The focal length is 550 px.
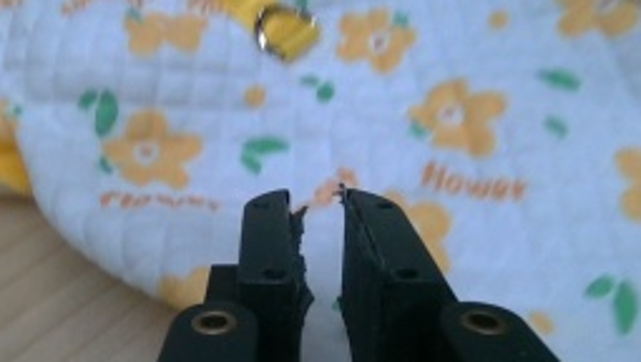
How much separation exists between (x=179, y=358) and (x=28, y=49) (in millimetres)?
142

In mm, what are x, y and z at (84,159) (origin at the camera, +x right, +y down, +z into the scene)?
(-64, -6, 141)

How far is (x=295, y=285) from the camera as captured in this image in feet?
0.257

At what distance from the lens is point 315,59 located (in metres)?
0.187

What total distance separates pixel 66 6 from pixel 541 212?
161 millimetres

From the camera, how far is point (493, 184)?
0.161 m

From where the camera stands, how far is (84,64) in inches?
6.34

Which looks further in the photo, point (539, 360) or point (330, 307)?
point (330, 307)

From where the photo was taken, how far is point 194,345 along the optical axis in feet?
0.216

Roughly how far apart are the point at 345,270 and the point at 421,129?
75 mm

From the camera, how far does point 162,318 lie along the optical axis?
139 millimetres

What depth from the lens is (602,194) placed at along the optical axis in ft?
0.528

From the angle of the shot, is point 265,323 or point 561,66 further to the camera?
point 561,66

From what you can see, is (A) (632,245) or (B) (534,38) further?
(B) (534,38)

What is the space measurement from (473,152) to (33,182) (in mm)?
126

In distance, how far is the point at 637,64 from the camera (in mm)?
190

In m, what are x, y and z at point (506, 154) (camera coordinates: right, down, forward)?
(0.054, -0.008, 0.167)

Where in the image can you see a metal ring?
(282, 26)
